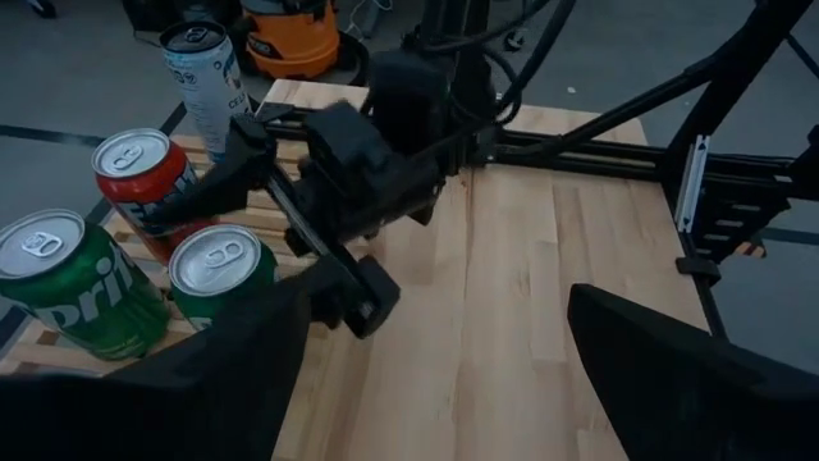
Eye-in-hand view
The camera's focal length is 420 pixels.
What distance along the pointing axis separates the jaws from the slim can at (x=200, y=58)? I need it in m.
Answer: Estimated 0.277 m.
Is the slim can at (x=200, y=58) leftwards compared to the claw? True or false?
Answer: True.
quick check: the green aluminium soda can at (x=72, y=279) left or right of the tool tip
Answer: From what I can see, left.
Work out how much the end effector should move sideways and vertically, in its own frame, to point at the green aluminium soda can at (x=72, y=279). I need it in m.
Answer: The gripper should go 0.221 m left and 0.057 m down.
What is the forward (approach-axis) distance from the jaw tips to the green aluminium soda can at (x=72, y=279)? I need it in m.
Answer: Looks like 0.131 m.
